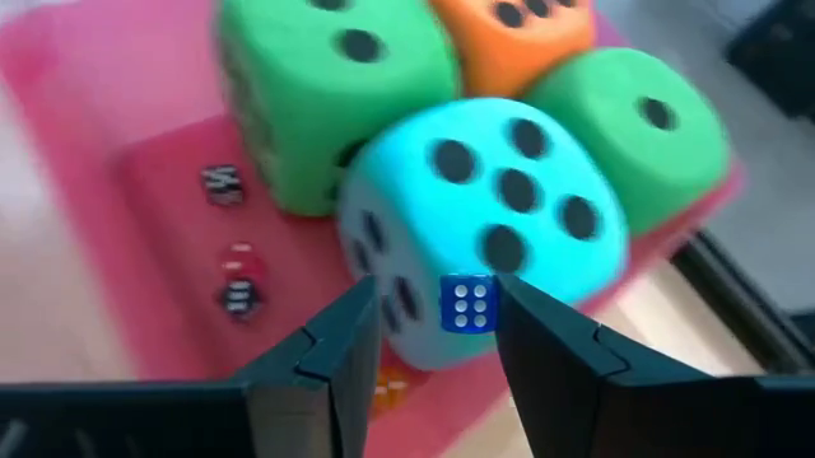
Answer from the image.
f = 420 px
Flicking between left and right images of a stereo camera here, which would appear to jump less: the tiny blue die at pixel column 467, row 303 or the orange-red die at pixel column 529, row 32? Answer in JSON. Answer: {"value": "the orange-red die"}
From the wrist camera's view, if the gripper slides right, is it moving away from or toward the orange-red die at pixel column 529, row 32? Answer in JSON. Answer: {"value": "toward"}
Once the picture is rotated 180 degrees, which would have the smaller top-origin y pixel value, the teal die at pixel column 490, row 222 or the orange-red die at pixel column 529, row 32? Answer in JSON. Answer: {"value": "the teal die"}
